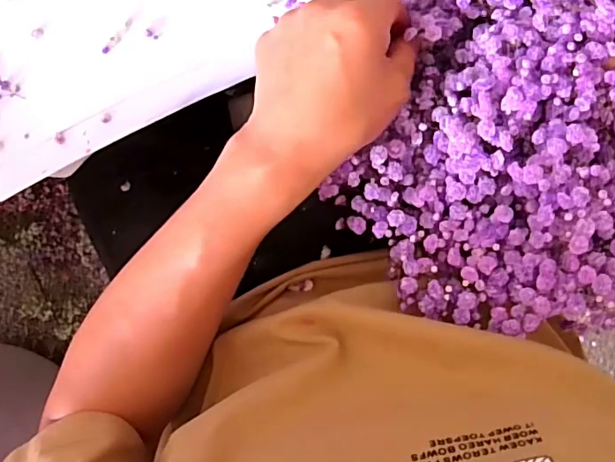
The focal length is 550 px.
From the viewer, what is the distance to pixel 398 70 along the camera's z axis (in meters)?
0.297

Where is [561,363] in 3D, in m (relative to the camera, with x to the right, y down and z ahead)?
(0.143, 0.076, 0.279)

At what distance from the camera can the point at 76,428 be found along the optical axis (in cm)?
28.0

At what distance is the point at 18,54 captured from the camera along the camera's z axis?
1.310 feet

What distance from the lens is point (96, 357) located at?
11.71 inches

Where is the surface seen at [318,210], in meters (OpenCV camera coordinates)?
(0.008, -0.015, 0.388)

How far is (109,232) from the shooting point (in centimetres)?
49.6

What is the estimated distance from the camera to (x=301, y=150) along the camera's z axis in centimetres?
28.0

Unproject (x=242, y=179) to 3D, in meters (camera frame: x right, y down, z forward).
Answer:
(-0.035, -0.027, 0.287)

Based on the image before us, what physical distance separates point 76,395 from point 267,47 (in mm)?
233

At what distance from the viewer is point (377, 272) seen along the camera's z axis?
370 mm

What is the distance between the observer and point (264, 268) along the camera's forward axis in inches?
15.20

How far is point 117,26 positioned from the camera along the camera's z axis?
0.395 metres
